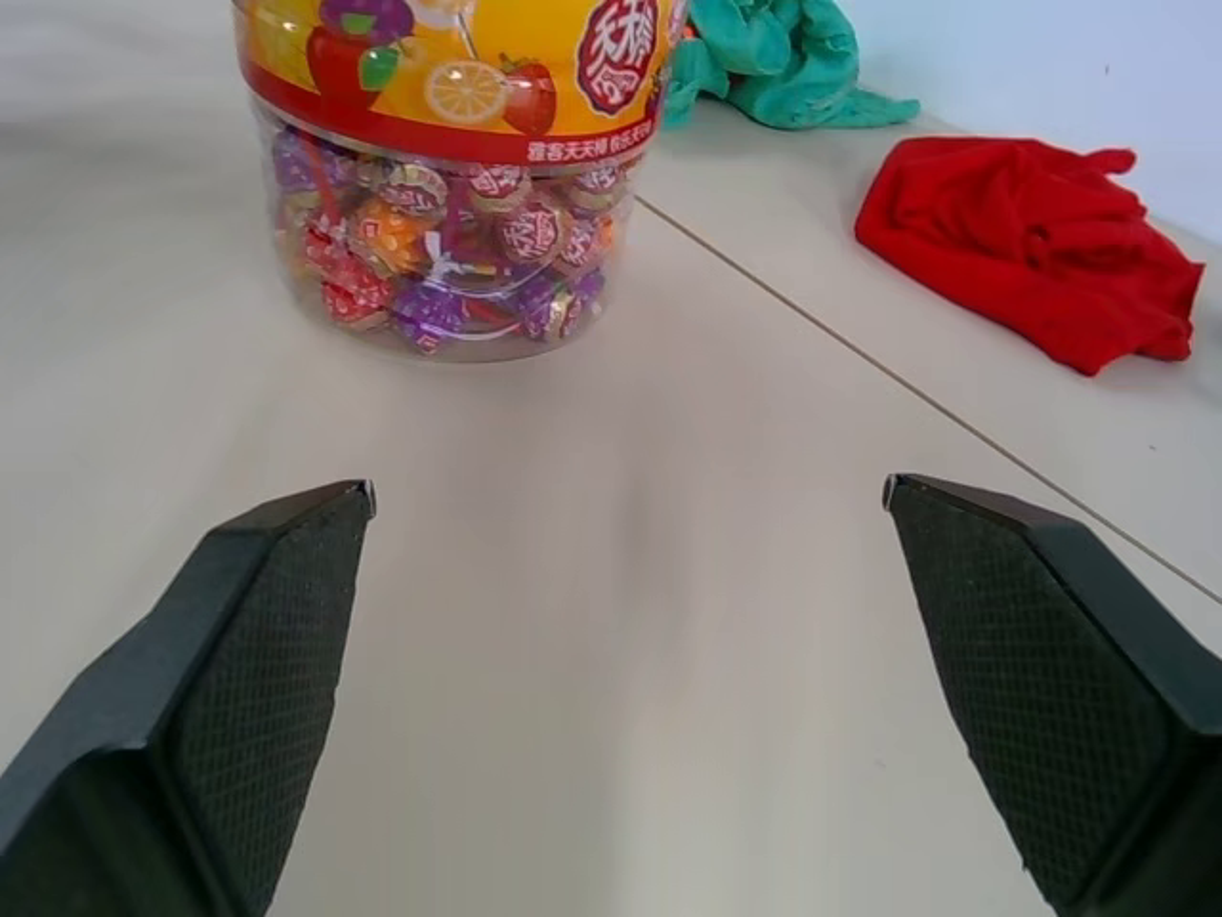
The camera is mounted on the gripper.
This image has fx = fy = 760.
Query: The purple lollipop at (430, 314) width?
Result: 2.2 cm
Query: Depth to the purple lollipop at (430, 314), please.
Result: 24.4 cm
